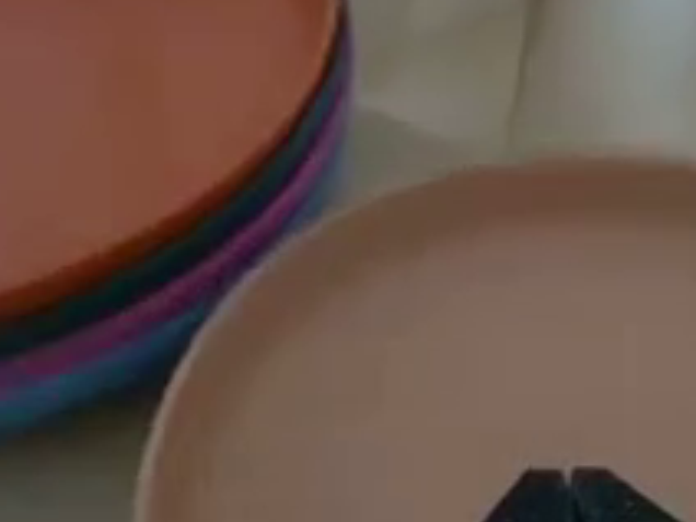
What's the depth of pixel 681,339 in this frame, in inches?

About 10 inches from the camera.

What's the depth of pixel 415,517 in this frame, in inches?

About 9 inches from the camera.

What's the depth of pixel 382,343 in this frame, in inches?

About 10 inches from the camera.

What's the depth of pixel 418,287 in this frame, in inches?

About 10 inches from the camera.

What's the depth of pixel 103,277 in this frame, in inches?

About 9 inches from the camera.

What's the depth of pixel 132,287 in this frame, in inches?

About 9 inches from the camera.

